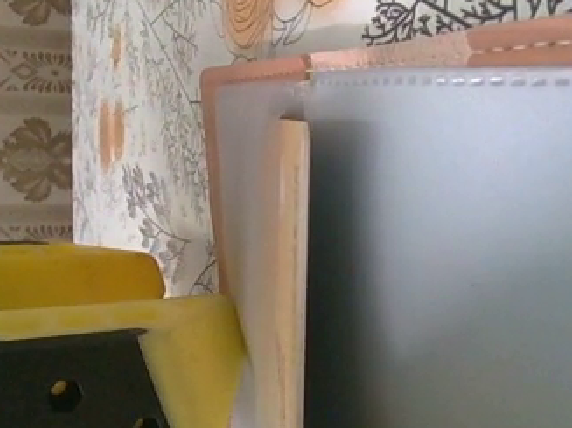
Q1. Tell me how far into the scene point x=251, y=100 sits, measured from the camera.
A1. 14.2 centimeters

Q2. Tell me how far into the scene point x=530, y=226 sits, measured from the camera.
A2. 7.3 centimeters

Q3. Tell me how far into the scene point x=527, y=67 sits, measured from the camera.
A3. 7.4 centimeters

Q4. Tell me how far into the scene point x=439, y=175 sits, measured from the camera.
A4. 8.7 centimeters

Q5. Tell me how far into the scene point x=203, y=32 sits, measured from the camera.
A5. 19.5 centimeters

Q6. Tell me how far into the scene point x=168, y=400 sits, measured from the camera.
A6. 12.7 centimeters

